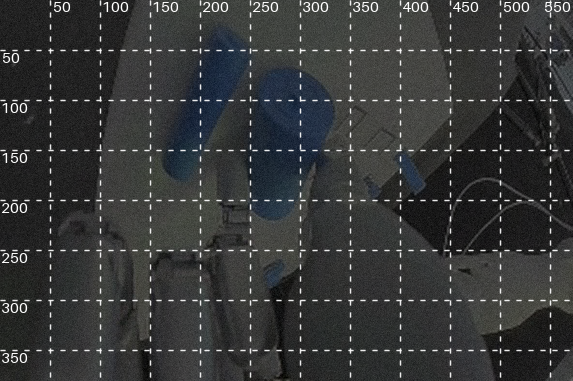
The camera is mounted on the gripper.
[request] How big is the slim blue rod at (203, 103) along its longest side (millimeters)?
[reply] 49
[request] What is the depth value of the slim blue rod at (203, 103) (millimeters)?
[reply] 79
